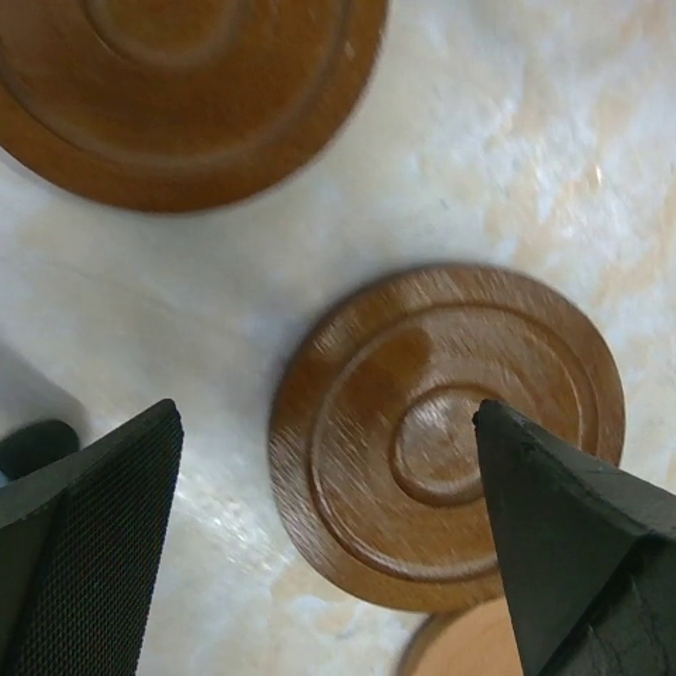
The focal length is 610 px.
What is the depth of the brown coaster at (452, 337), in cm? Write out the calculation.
Actual size: about 11.1 cm
Edge pixels: (314, 565), (557, 293)
Size in pixels = sqrt((557 - 314)^2 + (565 - 293)^2) = 365 px
Depth = focal length * actual size / size in pixels = 610 * 11.1 / 365 = 18.6 cm
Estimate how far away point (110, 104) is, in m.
0.148
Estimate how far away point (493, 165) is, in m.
0.173
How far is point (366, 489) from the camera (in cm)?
18.3
